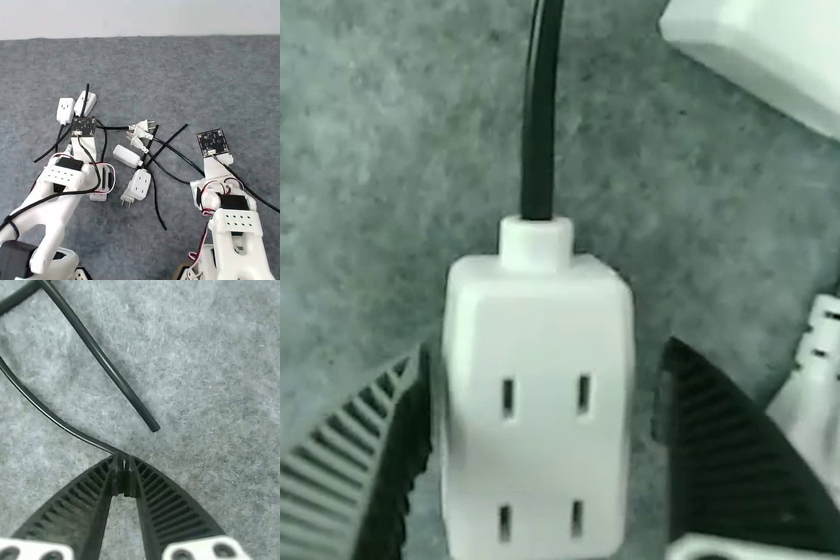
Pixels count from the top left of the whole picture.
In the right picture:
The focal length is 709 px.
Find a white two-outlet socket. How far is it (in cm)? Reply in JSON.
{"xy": [537, 404], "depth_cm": 11.0}
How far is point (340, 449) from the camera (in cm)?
9.5
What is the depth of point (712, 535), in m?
0.08
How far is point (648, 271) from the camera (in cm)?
13.0
